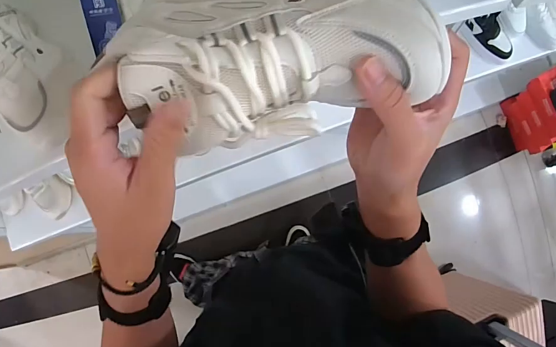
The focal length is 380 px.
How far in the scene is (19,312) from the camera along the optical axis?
1.438 m

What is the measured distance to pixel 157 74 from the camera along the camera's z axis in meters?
0.197

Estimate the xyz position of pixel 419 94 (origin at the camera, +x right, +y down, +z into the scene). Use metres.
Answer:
(0.088, -0.049, 0.221)

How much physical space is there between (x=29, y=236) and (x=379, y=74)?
86.0 centimetres

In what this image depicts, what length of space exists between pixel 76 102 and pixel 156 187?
2.74 inches

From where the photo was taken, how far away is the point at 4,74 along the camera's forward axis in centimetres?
29.8

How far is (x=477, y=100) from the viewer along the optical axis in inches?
53.97

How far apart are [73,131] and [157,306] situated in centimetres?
18.5

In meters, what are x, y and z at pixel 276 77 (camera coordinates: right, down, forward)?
(0.000, -0.054, 0.212)

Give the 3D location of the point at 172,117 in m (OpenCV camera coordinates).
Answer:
(-0.058, -0.032, 0.207)

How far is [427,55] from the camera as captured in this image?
202 mm

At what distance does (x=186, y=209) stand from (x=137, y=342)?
3.451ft

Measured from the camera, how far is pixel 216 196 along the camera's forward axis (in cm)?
135.2

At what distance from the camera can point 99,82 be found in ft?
0.631

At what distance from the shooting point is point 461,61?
236mm

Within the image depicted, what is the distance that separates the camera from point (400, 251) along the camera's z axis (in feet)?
1.082

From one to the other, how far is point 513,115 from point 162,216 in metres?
1.512
